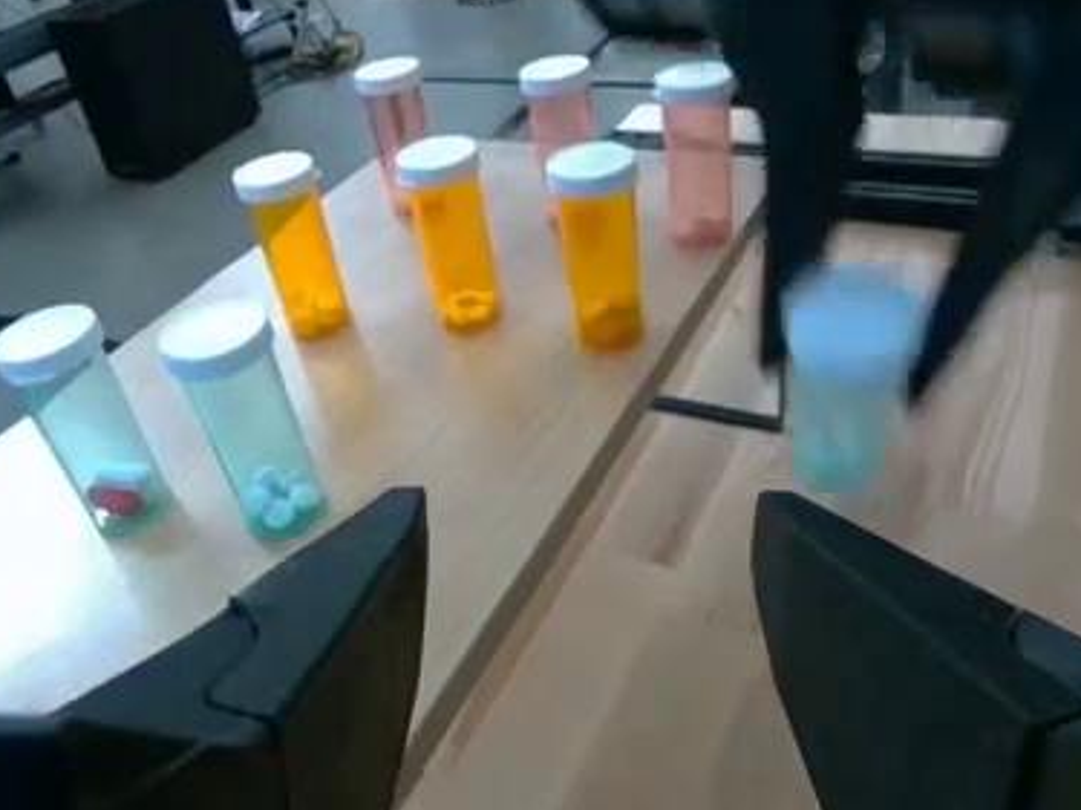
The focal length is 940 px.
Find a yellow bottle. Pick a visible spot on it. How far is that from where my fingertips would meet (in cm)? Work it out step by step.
Where the fingertips would meet: pixel (608, 537), depth ≈ 11.0 cm
Yellow bottle: pixel (595, 165), depth ≈ 27.1 cm
Ahead = object depth − fingertip depth = 27.1 − 11.0 = 16.1 cm
Right of the fingertips ≈ 1.1 cm
Down from the fingertips ≈ -7.9 cm
Total distance = √(ahead² + right² + down²) = √(16.1² + 1.1² + (-7.9)²) = 18.0 cm
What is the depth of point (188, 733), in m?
0.06
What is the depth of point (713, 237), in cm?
34.3
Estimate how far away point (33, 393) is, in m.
0.23
